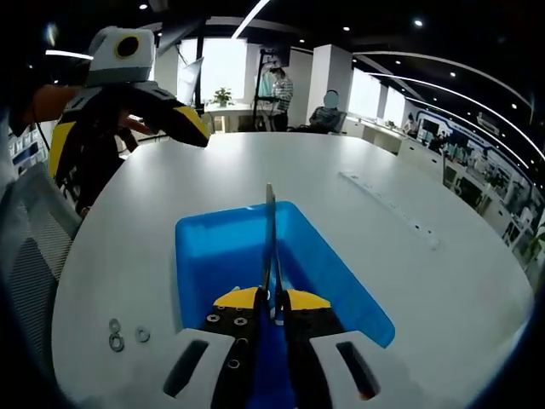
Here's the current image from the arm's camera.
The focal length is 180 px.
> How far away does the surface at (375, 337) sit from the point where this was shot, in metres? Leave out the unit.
0.084
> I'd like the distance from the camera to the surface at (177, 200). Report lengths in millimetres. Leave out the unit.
268
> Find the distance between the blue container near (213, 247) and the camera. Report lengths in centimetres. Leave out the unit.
17.8
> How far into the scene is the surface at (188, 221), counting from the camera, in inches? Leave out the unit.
6.0
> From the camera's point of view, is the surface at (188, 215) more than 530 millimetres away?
Nope.
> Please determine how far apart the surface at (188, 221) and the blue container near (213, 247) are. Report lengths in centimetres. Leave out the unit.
4.1
